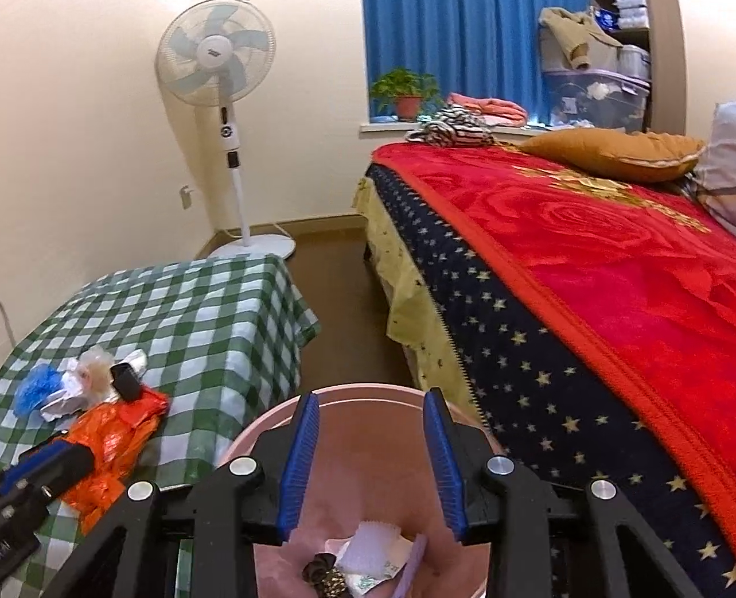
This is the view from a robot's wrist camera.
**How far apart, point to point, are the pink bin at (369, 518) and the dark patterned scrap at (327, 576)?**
Roughly 10.4 centimeters.

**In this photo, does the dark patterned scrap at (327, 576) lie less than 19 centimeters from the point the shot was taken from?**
No

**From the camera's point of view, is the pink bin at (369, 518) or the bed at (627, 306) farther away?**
The farther one is the pink bin.

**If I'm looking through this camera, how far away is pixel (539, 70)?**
Its depth is about 184.5 centimeters.

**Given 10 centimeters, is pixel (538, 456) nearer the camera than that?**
No

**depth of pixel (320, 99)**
Roughly 137.5 centimeters.

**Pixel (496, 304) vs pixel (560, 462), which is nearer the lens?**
Pretty sure it's pixel (560, 462).

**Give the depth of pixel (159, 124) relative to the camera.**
About 99.4 centimeters from the camera.

